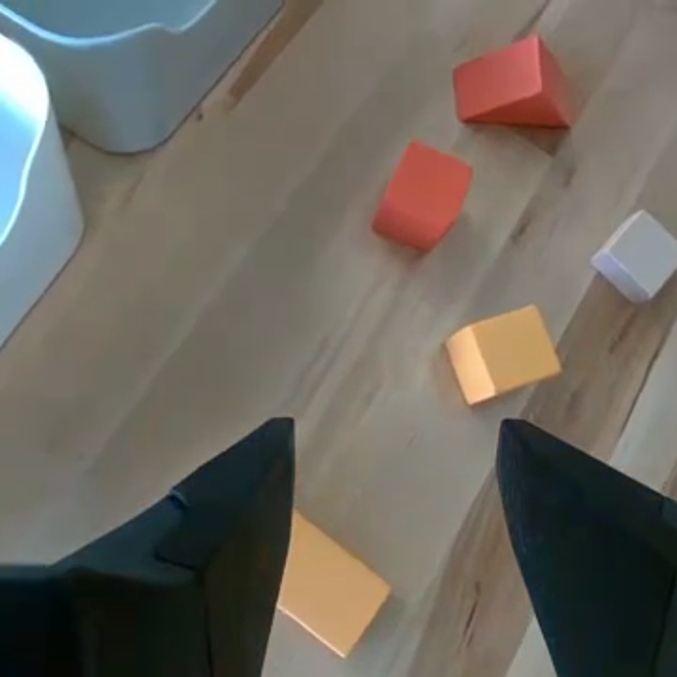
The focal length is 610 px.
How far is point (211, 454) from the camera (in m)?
0.24
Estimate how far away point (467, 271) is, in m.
0.28
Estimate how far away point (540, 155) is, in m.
0.30
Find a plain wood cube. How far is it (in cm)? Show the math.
Location: (331, 591)
Opposite edges: (293, 620), (346, 551)
Span in pixels = √((346 − 293)² + (620 − 551)²) = 87 px
Physical span ≈ 3.0 cm
Distance from the camera = focal length × physical span / span in pixels = 610 × 3.0 / 87 = 21.0 cm
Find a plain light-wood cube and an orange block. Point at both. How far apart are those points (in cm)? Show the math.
Plain light-wood cube: at (636, 262), depth ≈ 27.3 cm
Orange block: at (510, 85), depth ≈ 27.7 cm
Gap across the image ≈ 9.9 cm
Depth gap = 27.7 − 27.3 = 0.4 cm
Distance = √(gap across the image² + depth gap²) = √(9.9² + 0.4²) = 9.9 cm
